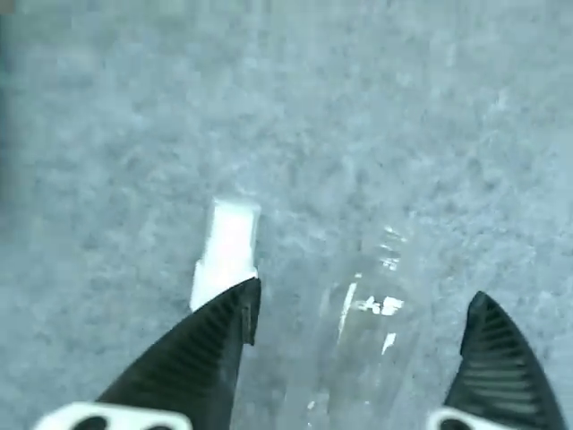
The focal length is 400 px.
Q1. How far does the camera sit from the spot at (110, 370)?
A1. 7 in.

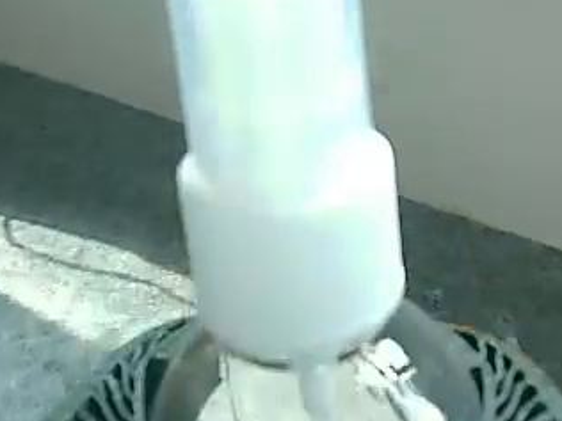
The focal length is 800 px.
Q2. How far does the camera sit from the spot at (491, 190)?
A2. 16 in.

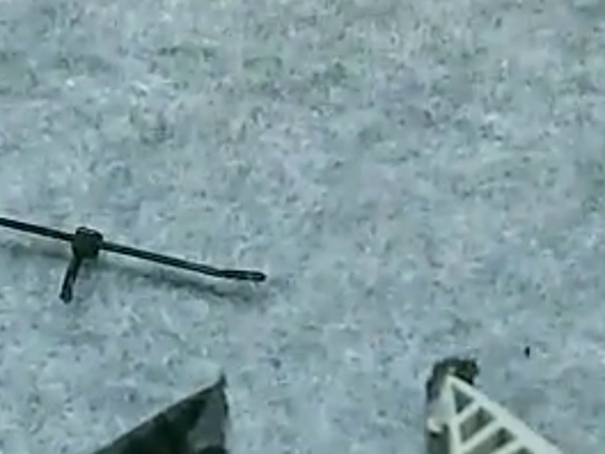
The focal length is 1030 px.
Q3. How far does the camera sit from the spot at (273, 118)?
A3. 8 in.

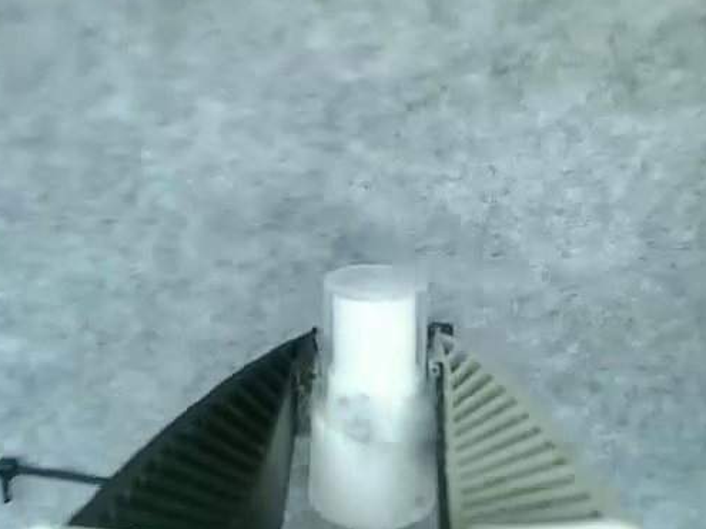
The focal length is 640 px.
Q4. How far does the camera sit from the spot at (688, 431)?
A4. 6 in.

